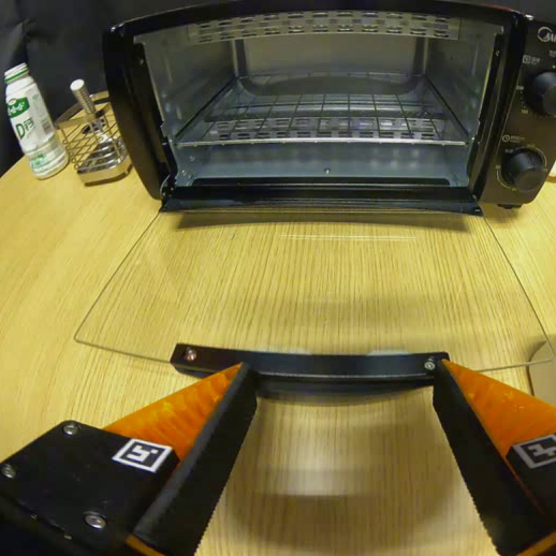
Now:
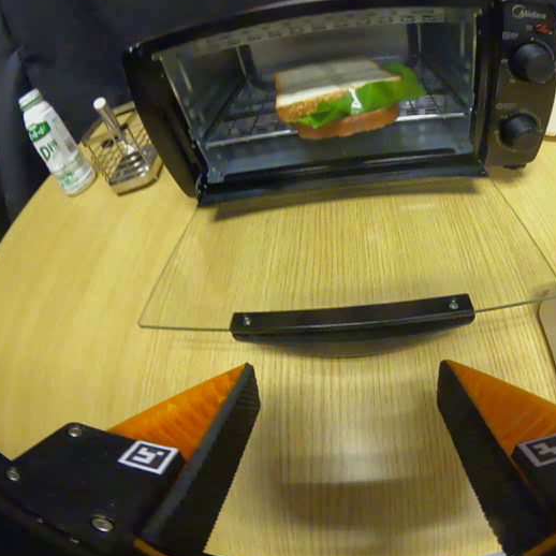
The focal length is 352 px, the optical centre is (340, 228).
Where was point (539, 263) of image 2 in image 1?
[527, 315]
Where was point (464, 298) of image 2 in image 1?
[441, 355]
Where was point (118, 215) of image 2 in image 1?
[81, 207]
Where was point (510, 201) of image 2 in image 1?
[502, 243]
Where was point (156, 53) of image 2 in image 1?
[139, 35]
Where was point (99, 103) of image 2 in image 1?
[76, 85]
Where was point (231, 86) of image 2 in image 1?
[219, 84]
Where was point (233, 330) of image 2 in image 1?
[174, 362]
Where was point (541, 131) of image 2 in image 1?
[546, 170]
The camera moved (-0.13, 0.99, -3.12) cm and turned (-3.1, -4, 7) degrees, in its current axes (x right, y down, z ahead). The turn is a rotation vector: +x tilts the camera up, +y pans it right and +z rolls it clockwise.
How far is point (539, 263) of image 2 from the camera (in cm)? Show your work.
Match in image 1: (527, 315)
Lens distortion: too large to triangulate
Depth ≈ 24.2 cm
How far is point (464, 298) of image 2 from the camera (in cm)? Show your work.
Match in image 1: (441, 355)
Lens distortion: too large to triangulate
Depth ≈ 17.3 cm
